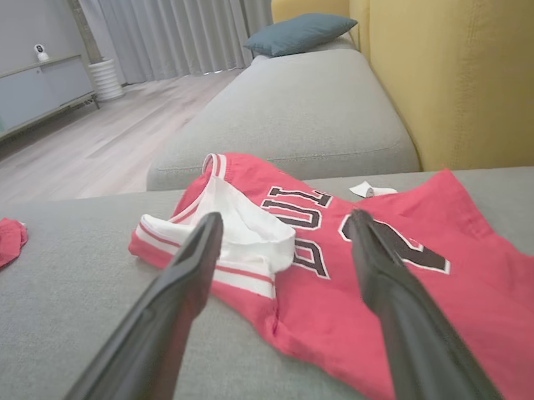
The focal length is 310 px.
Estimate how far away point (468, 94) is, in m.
0.447
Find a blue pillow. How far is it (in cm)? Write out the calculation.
Position in the image: (296, 34)
Edge pixels: (252, 50), (349, 17)
Size in pixels = √((349 - 252)² + (50 - 17)²) = 102 px
Real size ≈ 52.4 cm
Depth = focal length × real size / size in pixels = 310 × 52.4 / 102 = 159.3 cm
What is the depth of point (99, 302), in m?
0.276
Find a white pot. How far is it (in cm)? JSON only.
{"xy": [104, 72], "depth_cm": 304.5}
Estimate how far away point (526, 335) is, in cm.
16.9
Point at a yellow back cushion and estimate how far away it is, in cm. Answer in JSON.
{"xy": [528, 44], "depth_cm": 38.7}
